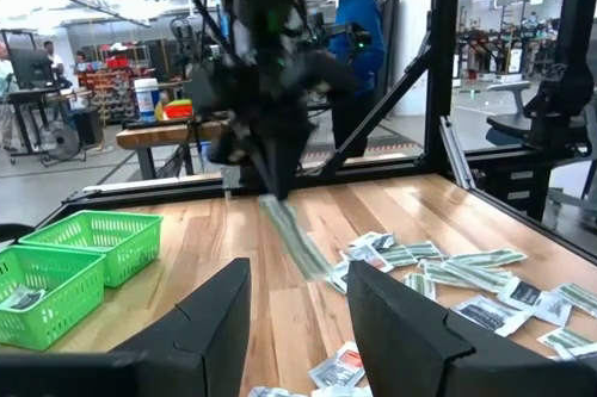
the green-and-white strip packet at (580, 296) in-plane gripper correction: right: 29.1 centimeters and down: 14.7 centimeters
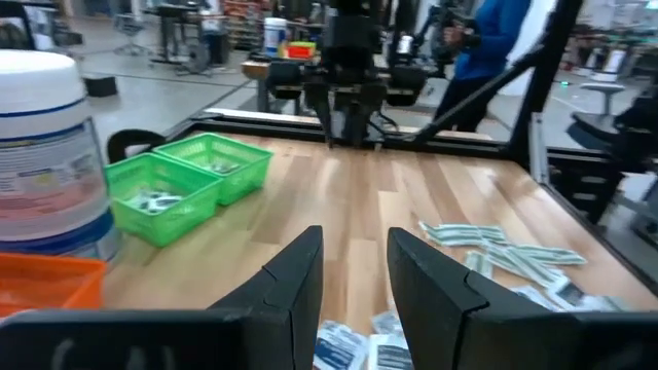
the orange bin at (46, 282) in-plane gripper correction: left: 26.8 centimeters and down: 12.6 centimeters
